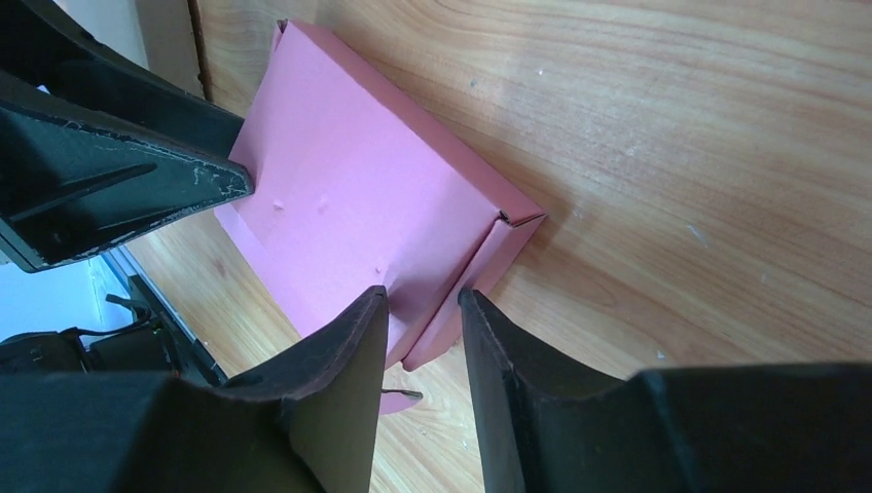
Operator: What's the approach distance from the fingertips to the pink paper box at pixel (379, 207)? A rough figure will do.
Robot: approx. 1 in
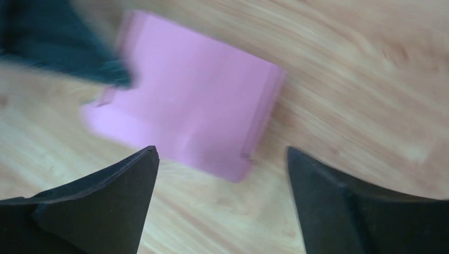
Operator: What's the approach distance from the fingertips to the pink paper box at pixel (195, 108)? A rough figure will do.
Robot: approx. 2 in
